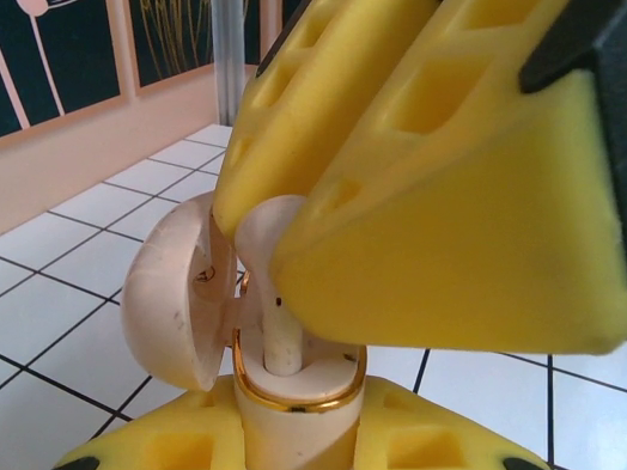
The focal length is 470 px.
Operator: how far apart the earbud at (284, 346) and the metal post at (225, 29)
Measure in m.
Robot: 0.885 m
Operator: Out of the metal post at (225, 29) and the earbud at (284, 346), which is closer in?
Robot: The earbud
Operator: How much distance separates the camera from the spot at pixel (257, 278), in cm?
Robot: 7.2 cm
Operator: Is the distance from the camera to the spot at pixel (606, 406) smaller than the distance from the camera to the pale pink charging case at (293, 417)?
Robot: No
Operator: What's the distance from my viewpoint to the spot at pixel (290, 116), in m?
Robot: 0.077 m
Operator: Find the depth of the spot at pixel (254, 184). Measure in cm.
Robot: 7.7 cm
